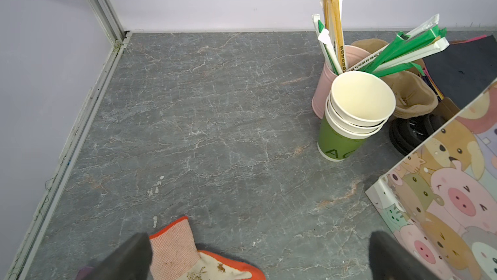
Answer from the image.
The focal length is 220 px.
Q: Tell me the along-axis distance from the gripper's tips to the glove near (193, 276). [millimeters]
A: Roughly 113 millimeters.
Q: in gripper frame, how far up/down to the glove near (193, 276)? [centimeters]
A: 21.8 centimeters down.
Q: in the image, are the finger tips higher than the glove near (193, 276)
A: Yes.
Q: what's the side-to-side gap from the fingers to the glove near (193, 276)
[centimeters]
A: 8.1 centimeters to the left.
